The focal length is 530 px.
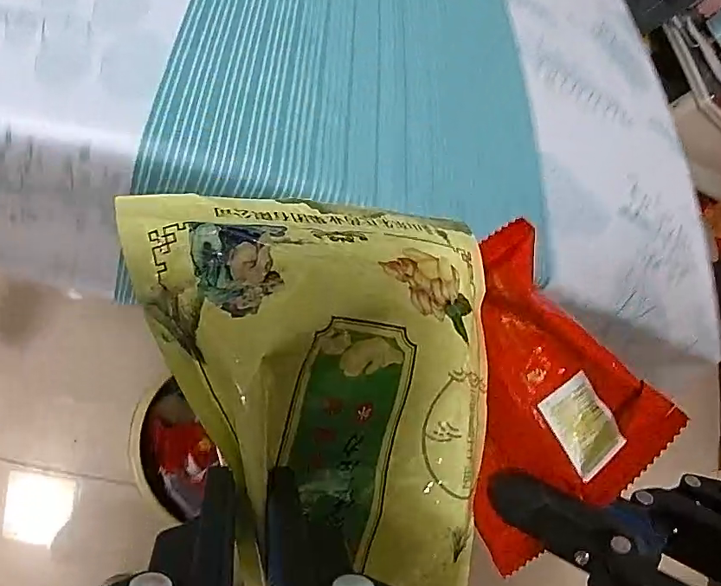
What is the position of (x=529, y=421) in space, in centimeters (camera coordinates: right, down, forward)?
(5.5, 3.9, 16.0)

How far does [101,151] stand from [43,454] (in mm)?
674

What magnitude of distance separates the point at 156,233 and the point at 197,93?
5.65 inches

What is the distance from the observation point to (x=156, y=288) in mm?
109

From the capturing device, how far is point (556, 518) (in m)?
0.15

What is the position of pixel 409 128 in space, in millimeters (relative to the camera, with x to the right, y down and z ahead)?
(30, -89, 283)

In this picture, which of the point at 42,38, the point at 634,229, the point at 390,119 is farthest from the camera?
the point at 634,229

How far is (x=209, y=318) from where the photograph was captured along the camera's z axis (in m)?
0.11

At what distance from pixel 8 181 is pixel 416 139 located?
21.0 centimetres

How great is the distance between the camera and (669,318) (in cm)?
36.4

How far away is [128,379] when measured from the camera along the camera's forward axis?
77.6 centimetres

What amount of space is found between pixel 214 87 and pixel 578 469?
21.9 centimetres

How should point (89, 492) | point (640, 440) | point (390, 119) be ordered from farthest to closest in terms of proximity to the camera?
1. point (89, 492)
2. point (390, 119)
3. point (640, 440)

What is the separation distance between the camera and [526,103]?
0.35 meters

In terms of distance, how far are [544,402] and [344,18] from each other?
0.25 metres

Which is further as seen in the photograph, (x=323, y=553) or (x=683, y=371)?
(x=683, y=371)

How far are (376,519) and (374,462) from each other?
1.6 cm

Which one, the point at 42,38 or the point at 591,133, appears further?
the point at 591,133

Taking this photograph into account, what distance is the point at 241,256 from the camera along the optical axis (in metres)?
0.11

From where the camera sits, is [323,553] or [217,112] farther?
[217,112]

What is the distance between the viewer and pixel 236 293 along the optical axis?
112 mm

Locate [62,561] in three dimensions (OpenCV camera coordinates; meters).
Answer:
(-0.438, 0.409, 0.643)

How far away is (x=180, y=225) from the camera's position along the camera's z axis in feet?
0.38
